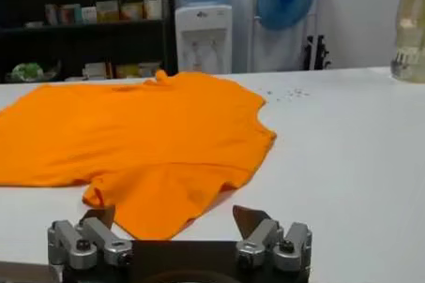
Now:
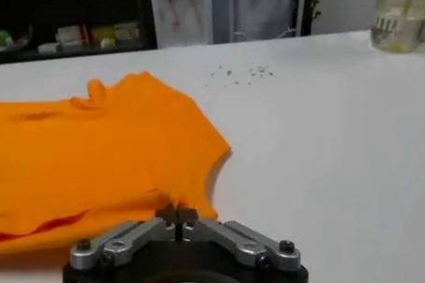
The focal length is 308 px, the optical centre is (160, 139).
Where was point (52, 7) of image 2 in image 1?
[81, 45]
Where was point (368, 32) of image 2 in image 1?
[387, 67]
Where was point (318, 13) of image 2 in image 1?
[328, 62]
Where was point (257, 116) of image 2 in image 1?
[301, 123]
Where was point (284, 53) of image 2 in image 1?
[315, 81]
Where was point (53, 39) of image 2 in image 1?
[80, 74]
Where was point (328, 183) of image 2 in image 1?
[374, 167]
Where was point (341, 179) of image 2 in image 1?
[385, 165]
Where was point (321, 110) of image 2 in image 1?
[356, 120]
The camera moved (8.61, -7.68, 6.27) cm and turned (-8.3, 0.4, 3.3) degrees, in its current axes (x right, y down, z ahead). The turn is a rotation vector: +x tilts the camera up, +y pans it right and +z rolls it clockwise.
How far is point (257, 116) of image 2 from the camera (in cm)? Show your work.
Match in image 1: (301, 123)
Lens distortion: small
Without the rotation = (301, 123) rotated by (8.3, -0.4, -3.3) degrees = (299, 69)
Shift in y = 69 − 116 = -47 px
Pixels from centre = 69 − 139 = -70 px
Depth = (focal length × move down − pixels from centre × move ahead) / shift = (308 × (-7.68) − (-70) × 6.27) / (-47) = (-2365.44 − (-438.9)) / (-47) = -1926.54 / (-47) = 41.0 cm
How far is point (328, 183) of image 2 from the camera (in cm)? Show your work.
Match in image 1: (374, 167)
Lens distortion: small
Without the rotation = (374, 167) rotated by (8.3, -0.4, -3.3) degrees = (371, 110)
Shift in y = 110 − 183 = -73 px
Pixels from centre = 110 − 139 = -29 px
Depth = (focal length × move down − pixels from centre × move ahead) / shift = (308 × (-7.68) − (-29) × 6.27) / (-73) = (-2365.44 − (-181.83)) / (-73) = -2183.61 / (-73) = 29.9 cm
